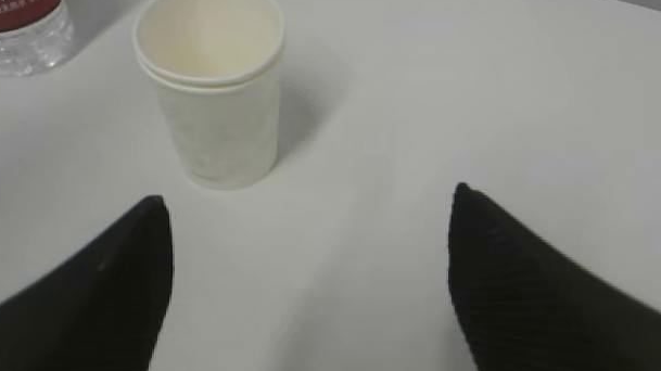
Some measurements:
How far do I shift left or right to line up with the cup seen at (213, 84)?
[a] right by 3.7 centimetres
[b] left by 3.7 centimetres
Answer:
b
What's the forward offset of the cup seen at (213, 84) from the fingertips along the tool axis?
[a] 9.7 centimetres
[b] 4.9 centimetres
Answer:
a
